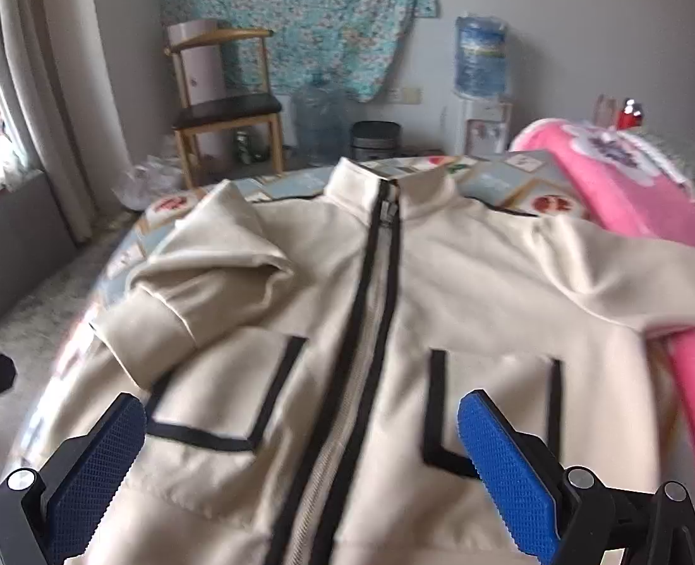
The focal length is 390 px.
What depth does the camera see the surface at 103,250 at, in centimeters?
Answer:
131.9
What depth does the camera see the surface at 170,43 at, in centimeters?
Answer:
146.8
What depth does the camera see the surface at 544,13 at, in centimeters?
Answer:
139.3
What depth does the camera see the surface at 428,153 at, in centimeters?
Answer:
188.5
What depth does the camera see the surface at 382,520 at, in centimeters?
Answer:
20.2
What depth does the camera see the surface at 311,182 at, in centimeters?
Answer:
59.8
